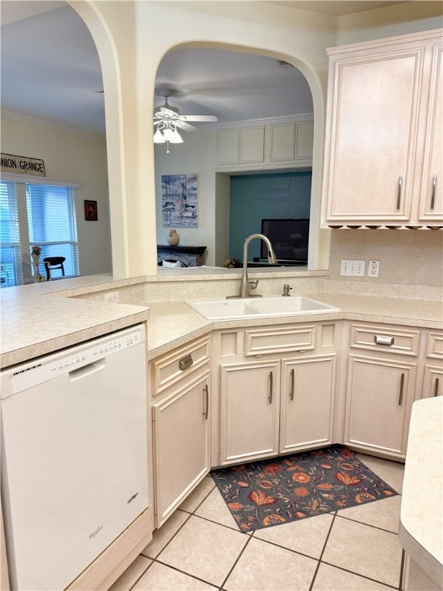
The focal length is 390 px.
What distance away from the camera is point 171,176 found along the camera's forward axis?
6.45 m

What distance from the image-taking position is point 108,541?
4.34 feet

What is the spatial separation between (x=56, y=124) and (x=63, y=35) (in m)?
2.96

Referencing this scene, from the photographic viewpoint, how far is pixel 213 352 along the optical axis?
2014mm

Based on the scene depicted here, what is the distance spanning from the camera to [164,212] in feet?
21.6

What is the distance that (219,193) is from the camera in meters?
6.35

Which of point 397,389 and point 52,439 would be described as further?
point 397,389

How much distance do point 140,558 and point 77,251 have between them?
545 centimetres

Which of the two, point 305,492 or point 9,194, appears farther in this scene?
point 9,194

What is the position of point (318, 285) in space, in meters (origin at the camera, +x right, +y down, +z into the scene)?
(0.68, -0.07, 2.76)

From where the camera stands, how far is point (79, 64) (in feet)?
11.9

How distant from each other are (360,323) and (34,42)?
10.9 ft

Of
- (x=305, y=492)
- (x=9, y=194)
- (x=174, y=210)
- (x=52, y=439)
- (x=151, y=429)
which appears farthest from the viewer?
(x=174, y=210)

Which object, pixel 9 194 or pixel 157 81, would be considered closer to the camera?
pixel 157 81

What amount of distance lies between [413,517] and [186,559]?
1335mm

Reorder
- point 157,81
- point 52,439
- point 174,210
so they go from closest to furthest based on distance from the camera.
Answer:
point 52,439 → point 157,81 → point 174,210

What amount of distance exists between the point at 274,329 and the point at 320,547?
1000 millimetres

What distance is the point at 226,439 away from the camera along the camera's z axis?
6.91ft

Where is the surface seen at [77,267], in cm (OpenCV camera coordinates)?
(-237, -46, 640)

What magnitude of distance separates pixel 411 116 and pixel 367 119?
227 millimetres

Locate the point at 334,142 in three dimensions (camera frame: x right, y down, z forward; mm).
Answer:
(673, -906, 2309)

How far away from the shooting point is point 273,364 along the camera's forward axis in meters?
2.13

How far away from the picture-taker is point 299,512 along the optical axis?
188 centimetres
